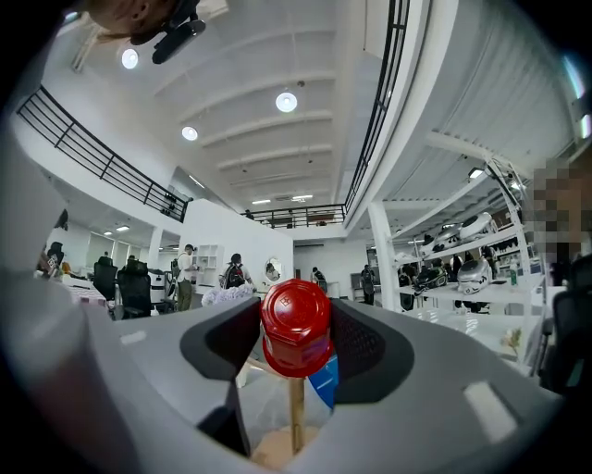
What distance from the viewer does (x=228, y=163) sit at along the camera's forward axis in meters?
6.06

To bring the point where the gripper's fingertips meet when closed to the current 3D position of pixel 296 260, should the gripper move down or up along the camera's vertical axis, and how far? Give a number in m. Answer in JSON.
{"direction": "down", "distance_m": 1.139}

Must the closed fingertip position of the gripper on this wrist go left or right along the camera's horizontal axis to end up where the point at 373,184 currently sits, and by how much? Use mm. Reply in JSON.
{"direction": "right", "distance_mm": 1421}

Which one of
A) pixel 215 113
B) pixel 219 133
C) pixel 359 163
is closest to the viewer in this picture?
pixel 359 163

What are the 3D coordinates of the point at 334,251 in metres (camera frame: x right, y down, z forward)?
(1.510, 0.820, 5.495)

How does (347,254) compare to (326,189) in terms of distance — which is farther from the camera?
(326,189)

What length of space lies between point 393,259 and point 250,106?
19.539ft

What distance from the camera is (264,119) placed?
4313 mm

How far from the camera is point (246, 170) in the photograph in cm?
650.2

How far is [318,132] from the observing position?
489.3 cm

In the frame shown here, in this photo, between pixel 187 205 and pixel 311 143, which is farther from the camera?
pixel 311 143

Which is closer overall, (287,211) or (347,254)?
(347,254)

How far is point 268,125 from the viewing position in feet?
14.61

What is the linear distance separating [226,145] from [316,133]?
3867mm

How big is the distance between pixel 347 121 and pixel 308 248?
464.7 cm

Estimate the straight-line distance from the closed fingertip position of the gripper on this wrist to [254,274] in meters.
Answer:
3.62

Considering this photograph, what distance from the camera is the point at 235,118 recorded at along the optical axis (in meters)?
4.11

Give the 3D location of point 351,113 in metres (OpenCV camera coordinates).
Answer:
(1.566, -3.344, 3.138)

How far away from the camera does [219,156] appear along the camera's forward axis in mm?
5634

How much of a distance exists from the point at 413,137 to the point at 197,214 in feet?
18.59

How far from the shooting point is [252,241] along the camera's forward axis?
12.129ft

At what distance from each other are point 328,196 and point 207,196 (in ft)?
23.56

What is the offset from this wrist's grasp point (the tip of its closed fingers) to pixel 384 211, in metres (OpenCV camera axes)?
(1.692, -0.428, 2.328)

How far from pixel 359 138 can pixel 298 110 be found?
7.607 feet

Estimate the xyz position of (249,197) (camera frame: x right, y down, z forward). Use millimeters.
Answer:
(-3083, -2162, 8690)

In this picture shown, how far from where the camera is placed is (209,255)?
3540 millimetres

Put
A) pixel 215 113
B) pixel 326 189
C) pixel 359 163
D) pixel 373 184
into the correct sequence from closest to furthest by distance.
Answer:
pixel 373 184, pixel 359 163, pixel 215 113, pixel 326 189
